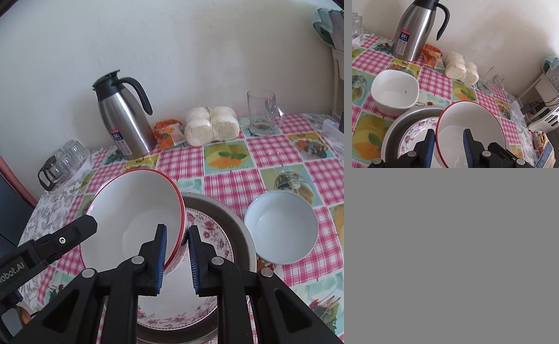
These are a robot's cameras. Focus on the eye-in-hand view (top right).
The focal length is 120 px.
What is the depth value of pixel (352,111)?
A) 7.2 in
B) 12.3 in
A)
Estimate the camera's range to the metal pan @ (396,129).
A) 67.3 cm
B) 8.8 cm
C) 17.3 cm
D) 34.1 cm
C)
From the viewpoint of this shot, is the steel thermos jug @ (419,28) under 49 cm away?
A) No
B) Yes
B)
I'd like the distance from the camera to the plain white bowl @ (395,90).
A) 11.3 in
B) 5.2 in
A)
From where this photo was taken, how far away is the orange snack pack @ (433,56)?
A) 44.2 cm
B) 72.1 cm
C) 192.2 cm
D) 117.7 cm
A)
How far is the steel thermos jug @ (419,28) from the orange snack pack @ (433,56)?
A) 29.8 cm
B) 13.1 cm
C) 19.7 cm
B)
